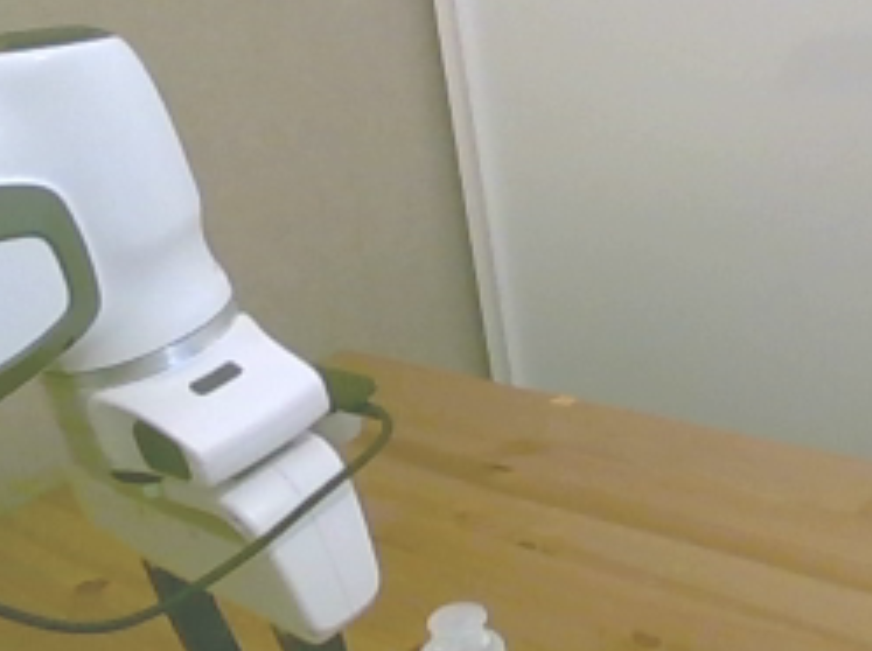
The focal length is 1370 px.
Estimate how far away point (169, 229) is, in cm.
55.0
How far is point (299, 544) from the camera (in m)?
0.537
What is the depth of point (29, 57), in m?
0.515
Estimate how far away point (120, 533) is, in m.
0.656
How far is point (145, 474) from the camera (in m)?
0.578
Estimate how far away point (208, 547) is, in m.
0.587
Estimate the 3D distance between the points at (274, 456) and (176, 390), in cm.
4.8
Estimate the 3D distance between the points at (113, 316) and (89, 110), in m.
0.082
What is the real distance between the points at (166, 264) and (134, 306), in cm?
2.1
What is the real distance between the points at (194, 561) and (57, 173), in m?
0.192
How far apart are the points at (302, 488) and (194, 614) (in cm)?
16.7
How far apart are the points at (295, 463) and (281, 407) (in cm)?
2.4
